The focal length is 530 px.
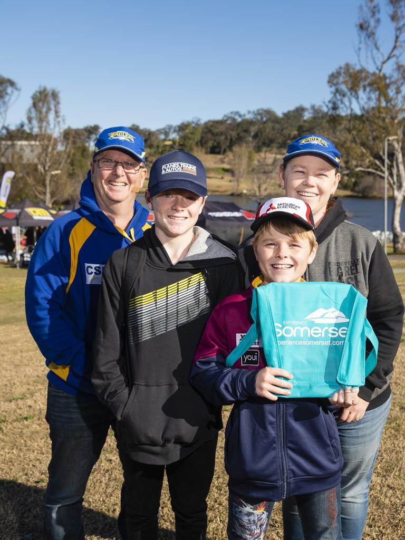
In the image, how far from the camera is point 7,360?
7.88m

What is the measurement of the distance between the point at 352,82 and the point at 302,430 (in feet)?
116

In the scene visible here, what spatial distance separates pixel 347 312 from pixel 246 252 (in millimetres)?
624

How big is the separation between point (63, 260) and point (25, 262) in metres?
22.6

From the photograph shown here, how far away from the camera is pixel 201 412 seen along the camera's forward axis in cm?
240

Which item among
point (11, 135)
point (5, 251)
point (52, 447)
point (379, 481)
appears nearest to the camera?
point (52, 447)

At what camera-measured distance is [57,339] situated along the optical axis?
8.38ft

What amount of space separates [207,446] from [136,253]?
3.21 ft

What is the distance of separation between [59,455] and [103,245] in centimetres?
107

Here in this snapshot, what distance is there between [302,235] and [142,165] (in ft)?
3.62

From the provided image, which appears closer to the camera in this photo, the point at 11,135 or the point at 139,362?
the point at 139,362

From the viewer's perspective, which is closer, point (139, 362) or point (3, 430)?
point (139, 362)

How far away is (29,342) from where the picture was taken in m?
9.27

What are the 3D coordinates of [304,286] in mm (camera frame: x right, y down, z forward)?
(398, 65, 2076)

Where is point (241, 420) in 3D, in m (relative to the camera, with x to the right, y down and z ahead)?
(0.16, 0.62, 2.18)

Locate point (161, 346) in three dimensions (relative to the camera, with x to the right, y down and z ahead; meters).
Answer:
(-0.19, 0.34, 2.38)

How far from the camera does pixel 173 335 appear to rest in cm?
239

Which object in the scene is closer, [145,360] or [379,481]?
[145,360]

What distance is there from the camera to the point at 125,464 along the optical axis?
2502 mm

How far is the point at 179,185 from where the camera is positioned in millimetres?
2389

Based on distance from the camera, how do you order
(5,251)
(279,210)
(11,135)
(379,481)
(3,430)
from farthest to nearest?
(11,135) → (5,251) → (3,430) → (379,481) → (279,210)

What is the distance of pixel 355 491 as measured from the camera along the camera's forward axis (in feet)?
8.40

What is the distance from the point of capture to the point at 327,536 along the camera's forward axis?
2.24 meters
